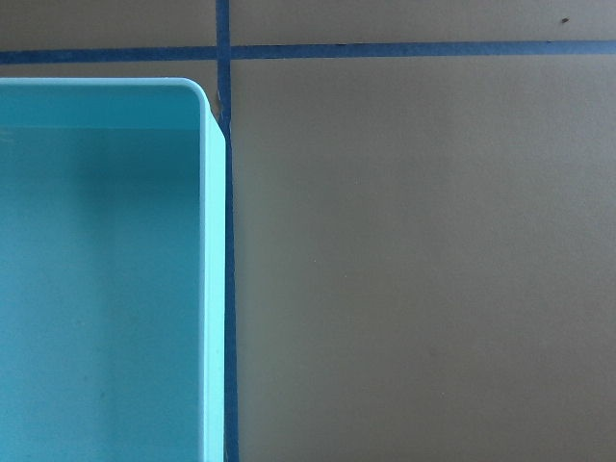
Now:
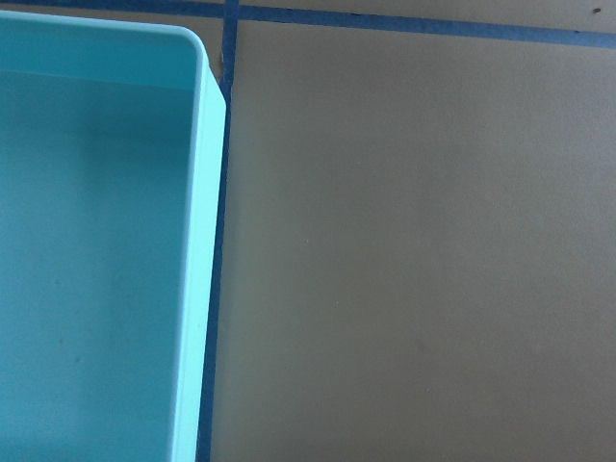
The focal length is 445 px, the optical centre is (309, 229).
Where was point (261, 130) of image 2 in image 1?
[261, 160]
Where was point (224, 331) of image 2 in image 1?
[242, 354]
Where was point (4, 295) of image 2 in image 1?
[29, 339]
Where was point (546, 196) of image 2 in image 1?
[536, 198]
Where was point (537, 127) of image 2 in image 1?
[521, 134]
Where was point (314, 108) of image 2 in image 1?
[309, 135]
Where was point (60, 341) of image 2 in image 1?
[85, 378]
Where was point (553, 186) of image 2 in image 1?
[542, 187]
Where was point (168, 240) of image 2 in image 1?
[182, 272]
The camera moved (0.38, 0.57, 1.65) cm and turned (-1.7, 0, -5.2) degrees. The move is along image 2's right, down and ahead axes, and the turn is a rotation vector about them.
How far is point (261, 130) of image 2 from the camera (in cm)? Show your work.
Same point in image 1: (261, 160)
Lens distortion: small
With the camera's turn undone = (261, 160) rotated by (1.7, 0, 5.2) degrees = (268, 142)
Shift in y = 142 - 130 = 12 px
Pixels from centre = 142 - 229 = -87 px
Depth = (focal length · move down - pixels from centre · move ahead) / shift = (445 · 0.57 - (-87) · 1.65) / 12 = (253.65 - (-143.55)) / 12 = 397.2 / 12 = 33.1 cm
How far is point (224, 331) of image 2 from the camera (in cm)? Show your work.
Same point in image 1: (242, 354)
Lens distortion: small
With the camera's turn undone = (242, 354) rotated by (1.7, 0, 5.2) degrees = (232, 333)
Shift in x = 232 - 224 = 8 px, too small to triangulate
Depth ≈ 34.1 cm
